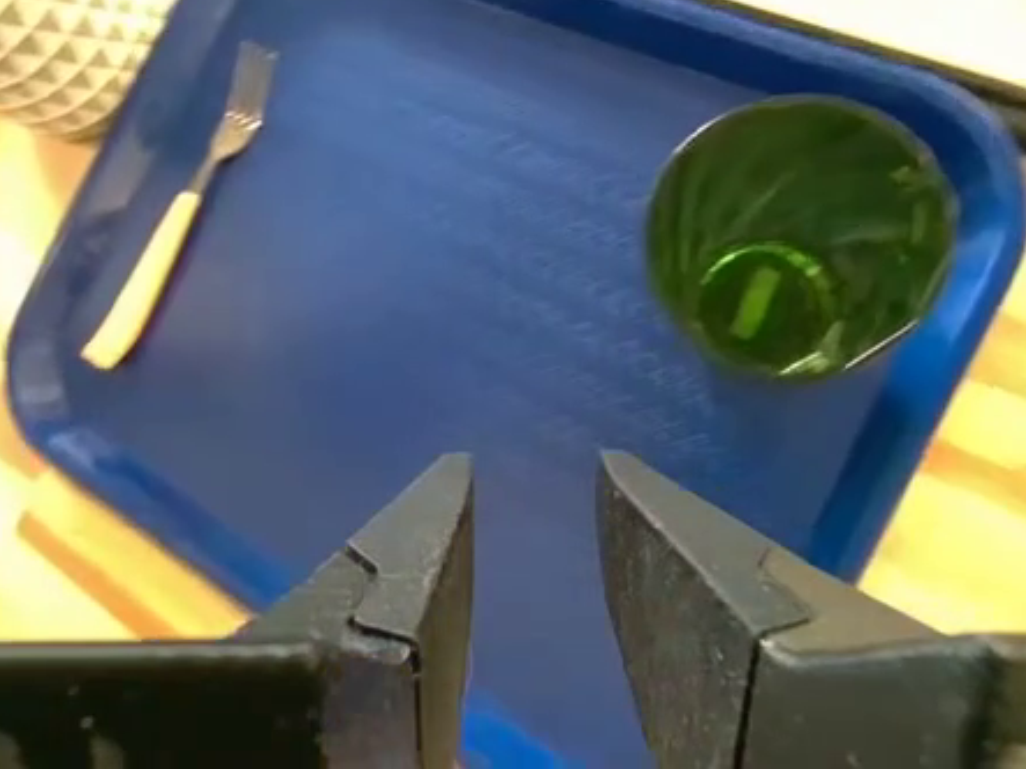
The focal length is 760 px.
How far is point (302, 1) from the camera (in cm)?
44.0
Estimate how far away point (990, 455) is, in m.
0.307
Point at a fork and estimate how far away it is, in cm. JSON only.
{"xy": [128, 313], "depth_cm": 43.1}
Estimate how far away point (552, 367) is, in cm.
36.6
